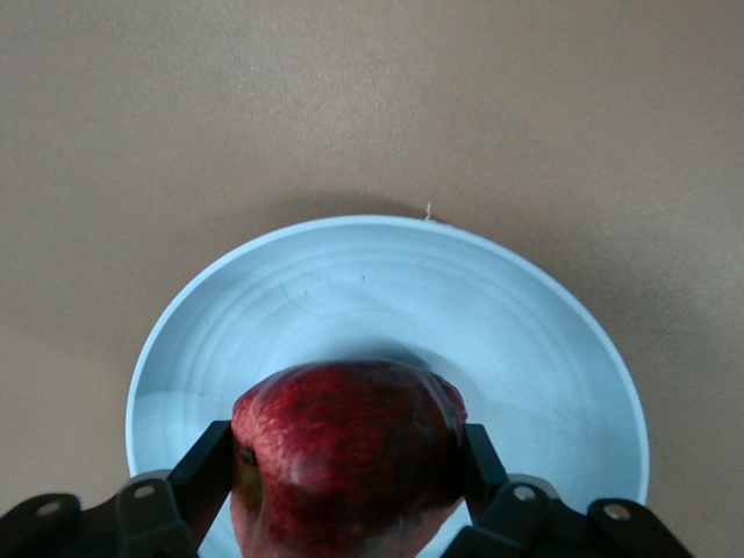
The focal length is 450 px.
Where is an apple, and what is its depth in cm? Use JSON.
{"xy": [344, 444], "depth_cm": 12.5}
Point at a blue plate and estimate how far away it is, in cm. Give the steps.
Location: (407, 290)
Endpoints: (149, 336), (630, 375)
Span in the image = √((630 − 149)² + (375 − 336)²) = 483 px
Physical span ≈ 17.4 cm
Distance from the camera = focal length × physical span / span in the image = 450 × 17.4 / 483 = 16.2 cm
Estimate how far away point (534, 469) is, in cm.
18.5
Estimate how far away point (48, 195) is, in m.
0.18
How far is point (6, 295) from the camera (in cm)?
19.8
